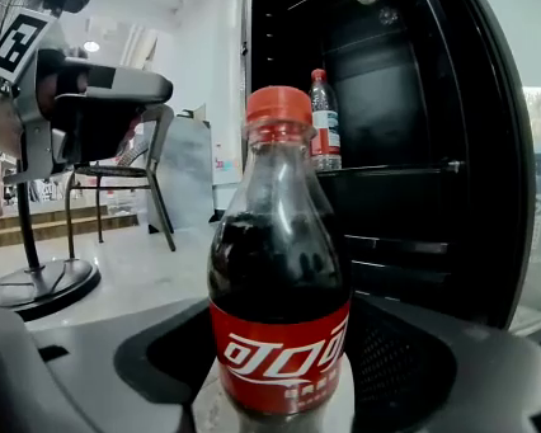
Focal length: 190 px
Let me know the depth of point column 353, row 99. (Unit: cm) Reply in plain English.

48.4 centimetres from the camera.

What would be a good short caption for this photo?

Cola bottle by an open black cabinet

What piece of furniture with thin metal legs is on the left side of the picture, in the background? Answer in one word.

Chair

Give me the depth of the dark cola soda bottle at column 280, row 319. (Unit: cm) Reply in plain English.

Estimated at 5.7 centimetres.

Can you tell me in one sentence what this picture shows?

A bottle of cola with a red cap and red label stands close to the camera between dark gripper parts, with an open black cabinet holding another bottle and a chair in the bright room behind it.

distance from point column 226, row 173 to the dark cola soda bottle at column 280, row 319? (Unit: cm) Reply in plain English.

Close to 143.7 centimetres.

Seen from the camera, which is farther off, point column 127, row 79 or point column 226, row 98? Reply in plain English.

Point column 226, row 98 lies farther out.

